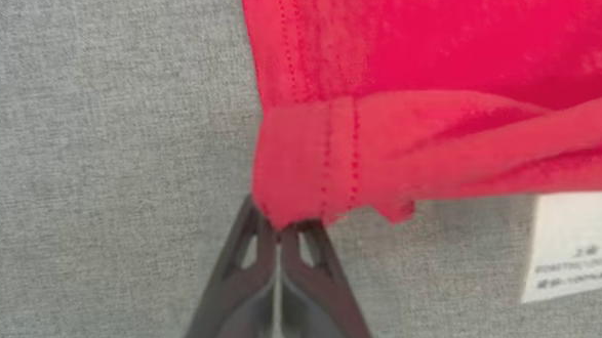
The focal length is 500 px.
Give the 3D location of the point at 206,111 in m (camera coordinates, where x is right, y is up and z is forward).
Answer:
(-0.032, 0.019, 0.166)

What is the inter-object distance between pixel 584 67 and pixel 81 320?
19.4 centimetres

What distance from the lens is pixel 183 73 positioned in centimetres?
16.4

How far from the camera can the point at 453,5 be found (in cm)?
16.8

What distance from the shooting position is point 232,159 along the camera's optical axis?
16.8 centimetres

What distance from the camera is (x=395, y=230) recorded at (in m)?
0.176

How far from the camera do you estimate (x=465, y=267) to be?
17.9 cm

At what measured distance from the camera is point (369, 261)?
17.7 centimetres

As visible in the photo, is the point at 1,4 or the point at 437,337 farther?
the point at 437,337

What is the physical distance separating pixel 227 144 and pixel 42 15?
0.075 m

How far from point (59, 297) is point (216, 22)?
0.113 meters

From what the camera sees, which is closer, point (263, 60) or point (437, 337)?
point (263, 60)

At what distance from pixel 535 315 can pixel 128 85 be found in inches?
6.48

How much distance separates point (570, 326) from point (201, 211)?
0.139m

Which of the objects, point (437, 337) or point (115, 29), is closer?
point (115, 29)

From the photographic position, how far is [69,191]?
0.168m

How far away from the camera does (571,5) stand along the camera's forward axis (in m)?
0.169

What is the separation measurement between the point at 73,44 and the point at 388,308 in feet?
0.466

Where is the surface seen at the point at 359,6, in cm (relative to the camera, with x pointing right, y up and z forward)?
(1.9, 5.3, 16.7)

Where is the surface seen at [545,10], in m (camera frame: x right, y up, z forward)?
(0.079, 0.052, 0.169)

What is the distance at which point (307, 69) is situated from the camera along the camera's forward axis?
16.4 cm
